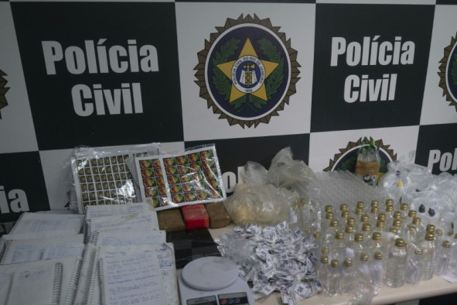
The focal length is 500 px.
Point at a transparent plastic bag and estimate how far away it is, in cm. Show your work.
Location: (258, 205)
Edges: (225, 206), (289, 205)
Span in pixels = sqrt((289 - 225)**2 + (206 - 205)**2) = 64 px
Actual span ~ 18.7 cm
Distance = focal length * actual span / span in pixels = 500 * 18.7 / 64 = 146.1 cm
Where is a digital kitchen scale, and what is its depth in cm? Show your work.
Location: (213, 291)
Edges: (178, 280), (255, 304)
Span in pixels = sqrt((255 - 178)**2 + (304 - 280)**2) = 81 px
Actual span ~ 18.5 cm
Distance = focal length * actual span / span in pixels = 500 * 18.5 / 81 = 114.2 cm
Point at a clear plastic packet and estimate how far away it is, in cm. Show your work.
Location: (104, 175)
Edges: (69, 196), (158, 144)
Span in pixels = sqrt((158 - 69)**2 + (196 - 144)**2) = 103 px
Actual span ~ 30.4 cm
Distance = focal length * actual span / span in pixels = 500 * 30.4 / 103 = 147.6 cm
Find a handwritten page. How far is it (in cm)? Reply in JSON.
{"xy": [131, 285], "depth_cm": 112.2}
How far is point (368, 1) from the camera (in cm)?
153.2
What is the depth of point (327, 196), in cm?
153.7
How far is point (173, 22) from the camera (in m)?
1.422
